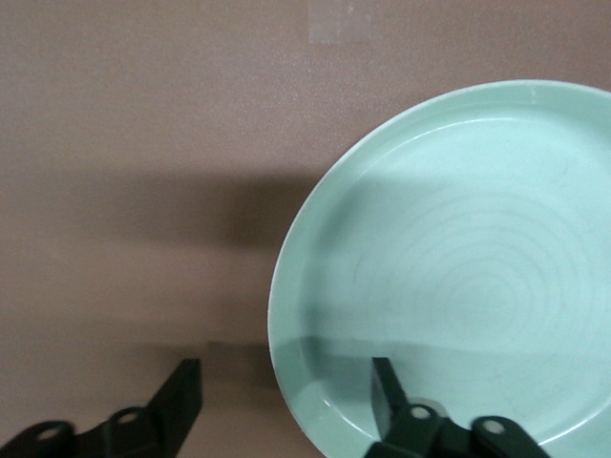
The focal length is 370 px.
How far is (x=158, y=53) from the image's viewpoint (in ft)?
0.452

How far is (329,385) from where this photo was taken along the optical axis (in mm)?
168

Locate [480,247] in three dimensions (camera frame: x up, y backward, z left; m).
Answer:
(-0.006, -0.154, -0.072)

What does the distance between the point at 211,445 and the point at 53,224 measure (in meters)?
0.124

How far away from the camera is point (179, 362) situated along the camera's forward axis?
16.8cm

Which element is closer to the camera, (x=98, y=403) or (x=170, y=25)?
(x=170, y=25)

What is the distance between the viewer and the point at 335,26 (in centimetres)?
13.6

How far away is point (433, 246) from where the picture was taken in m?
0.154

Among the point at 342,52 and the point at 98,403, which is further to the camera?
the point at 98,403

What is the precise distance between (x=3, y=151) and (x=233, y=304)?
0.110m

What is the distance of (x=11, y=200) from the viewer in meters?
0.150

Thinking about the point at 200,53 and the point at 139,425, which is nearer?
the point at 139,425

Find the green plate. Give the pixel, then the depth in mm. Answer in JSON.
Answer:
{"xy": [457, 277], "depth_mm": 157}

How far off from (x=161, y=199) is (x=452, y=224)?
0.120m

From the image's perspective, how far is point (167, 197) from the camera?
0.493 ft

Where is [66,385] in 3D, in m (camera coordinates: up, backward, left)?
(-0.071, -0.170, 0.112)

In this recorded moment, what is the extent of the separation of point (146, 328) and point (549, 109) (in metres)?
0.187

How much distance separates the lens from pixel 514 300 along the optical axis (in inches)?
6.29
